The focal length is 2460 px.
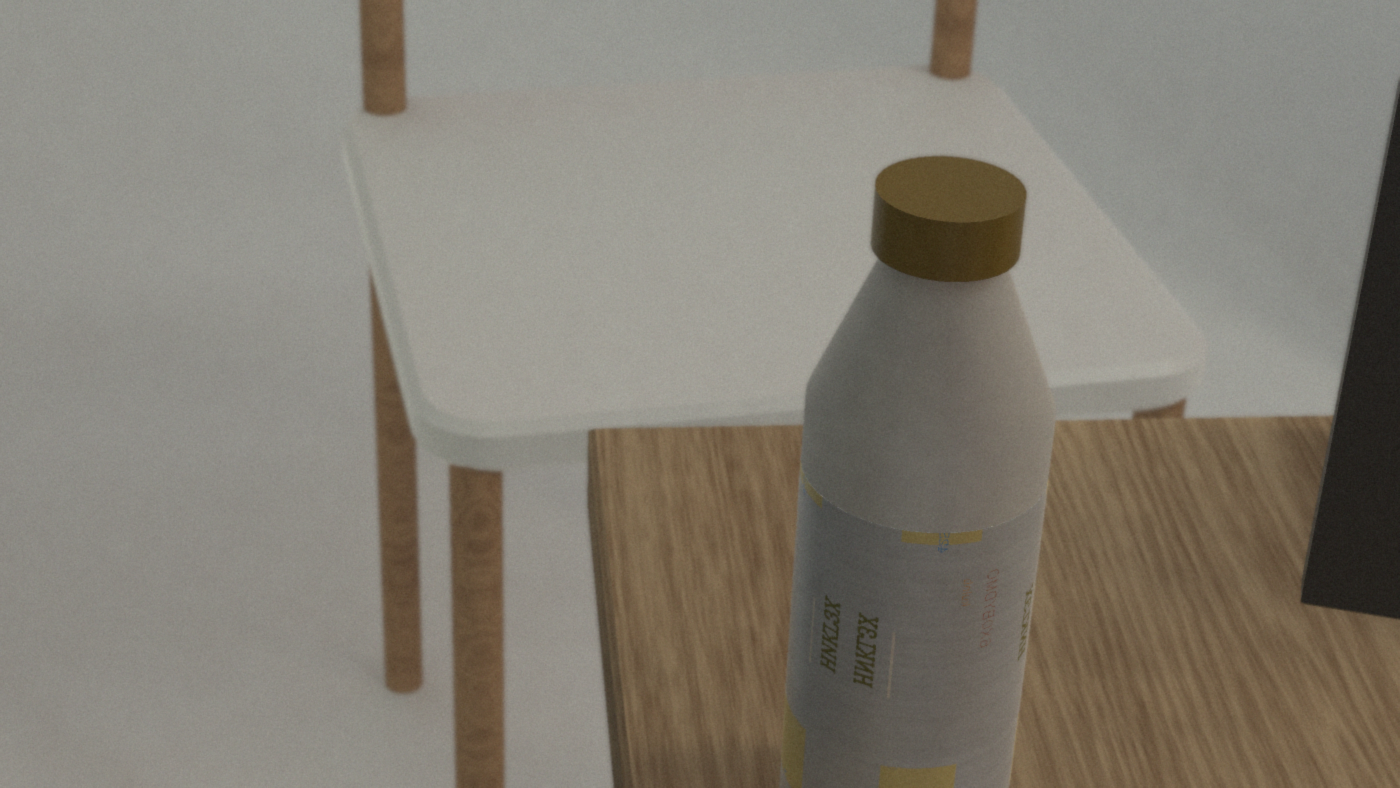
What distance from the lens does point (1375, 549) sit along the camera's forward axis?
454 mm

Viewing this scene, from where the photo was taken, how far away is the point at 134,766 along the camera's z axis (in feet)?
5.621

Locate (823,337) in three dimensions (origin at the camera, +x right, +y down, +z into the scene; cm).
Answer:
(6.7, -3.1, 133.2)

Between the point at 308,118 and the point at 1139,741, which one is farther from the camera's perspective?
the point at 308,118

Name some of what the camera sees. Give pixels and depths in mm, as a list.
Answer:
- bottle (920, 499): 490 mm

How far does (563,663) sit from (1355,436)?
55.89 inches

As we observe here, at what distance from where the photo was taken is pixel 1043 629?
62.8 centimetres

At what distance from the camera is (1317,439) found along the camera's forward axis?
2.342 feet

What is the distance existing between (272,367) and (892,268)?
175.9 centimetres

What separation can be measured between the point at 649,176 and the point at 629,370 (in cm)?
23.6

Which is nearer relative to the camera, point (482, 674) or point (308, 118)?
point (482, 674)

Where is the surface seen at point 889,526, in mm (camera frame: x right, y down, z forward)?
(38, 27, 495)

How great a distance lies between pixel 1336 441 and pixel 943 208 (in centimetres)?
8.7

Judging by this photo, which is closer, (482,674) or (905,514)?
(905,514)

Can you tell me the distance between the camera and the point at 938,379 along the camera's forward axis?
48.3cm

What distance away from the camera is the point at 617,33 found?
9.474 feet

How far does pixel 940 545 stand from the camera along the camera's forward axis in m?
0.495

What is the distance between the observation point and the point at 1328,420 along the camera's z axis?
28.49 inches
